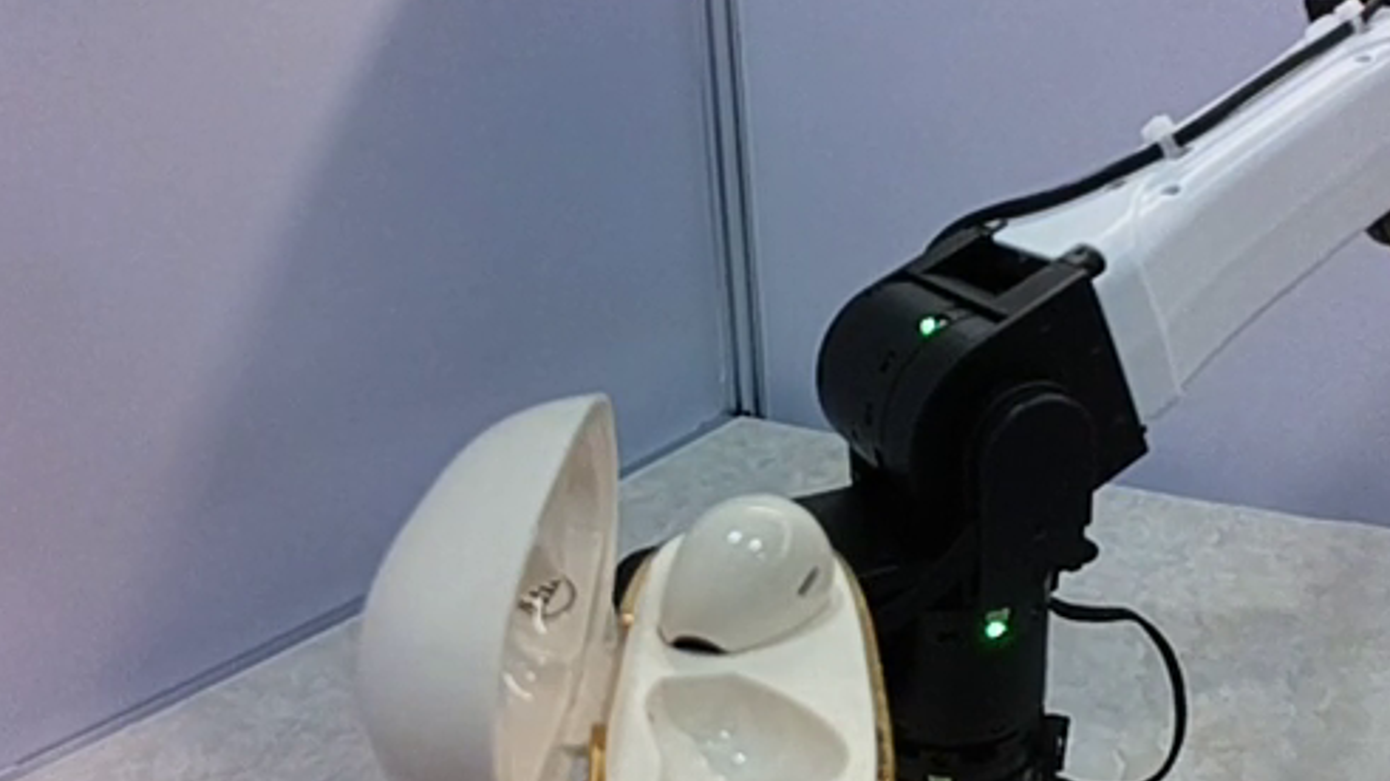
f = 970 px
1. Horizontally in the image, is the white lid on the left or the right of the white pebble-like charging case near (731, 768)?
Left
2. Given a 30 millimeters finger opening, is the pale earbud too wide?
No
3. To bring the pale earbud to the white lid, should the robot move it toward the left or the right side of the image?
Left
